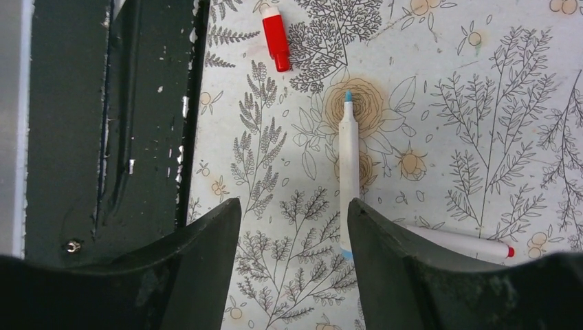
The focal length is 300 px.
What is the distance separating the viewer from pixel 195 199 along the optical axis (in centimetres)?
21.6

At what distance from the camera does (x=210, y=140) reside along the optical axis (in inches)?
8.33

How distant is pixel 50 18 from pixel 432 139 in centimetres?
28.0

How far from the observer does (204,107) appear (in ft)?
0.688

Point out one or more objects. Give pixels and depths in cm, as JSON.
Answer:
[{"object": "red cap", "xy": [277, 31], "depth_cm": 18.9}, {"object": "blue-tipped white pen", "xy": [348, 158], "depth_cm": 19.6}]

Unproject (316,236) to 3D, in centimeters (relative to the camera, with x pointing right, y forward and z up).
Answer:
(1.6, 21.2, -4.8)

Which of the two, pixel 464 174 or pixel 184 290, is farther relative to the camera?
pixel 464 174

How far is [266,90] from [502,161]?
16.6 cm

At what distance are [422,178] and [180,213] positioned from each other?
17.3 centimetres

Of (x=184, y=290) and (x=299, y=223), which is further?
(x=299, y=223)

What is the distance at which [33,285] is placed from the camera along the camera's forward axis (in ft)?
0.121

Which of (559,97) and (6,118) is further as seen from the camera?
(6,118)

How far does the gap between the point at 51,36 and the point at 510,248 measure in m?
0.349

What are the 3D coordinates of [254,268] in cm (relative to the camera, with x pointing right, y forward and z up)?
(-3.0, 21.8, -7.3)

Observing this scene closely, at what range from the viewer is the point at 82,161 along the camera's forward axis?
0.217 meters

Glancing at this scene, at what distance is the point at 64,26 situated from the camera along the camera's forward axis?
0.208 meters

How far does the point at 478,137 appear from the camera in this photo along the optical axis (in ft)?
0.644

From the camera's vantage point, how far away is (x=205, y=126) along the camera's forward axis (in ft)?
0.692
